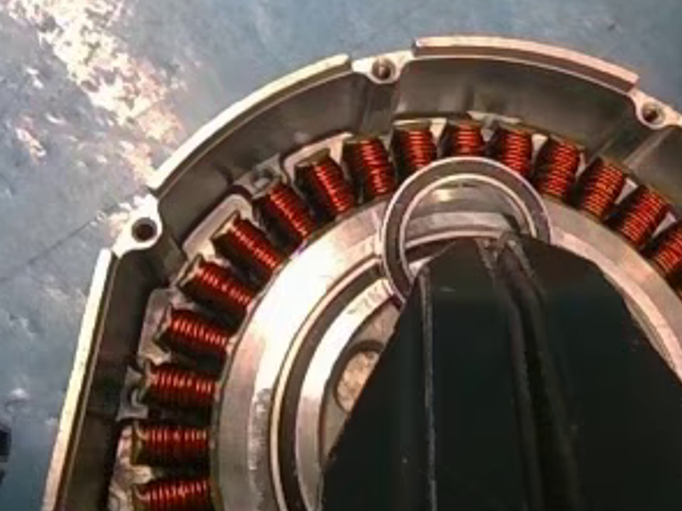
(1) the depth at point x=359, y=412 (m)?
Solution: 0.074 meters.
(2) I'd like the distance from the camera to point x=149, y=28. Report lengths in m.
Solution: 0.147 meters.
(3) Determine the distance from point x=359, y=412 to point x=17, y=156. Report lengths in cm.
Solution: 9.0 centimeters.
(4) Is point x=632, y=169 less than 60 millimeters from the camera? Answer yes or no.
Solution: No.
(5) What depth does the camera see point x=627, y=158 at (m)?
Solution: 0.122 meters.
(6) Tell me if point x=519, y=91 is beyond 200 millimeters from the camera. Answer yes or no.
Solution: No.
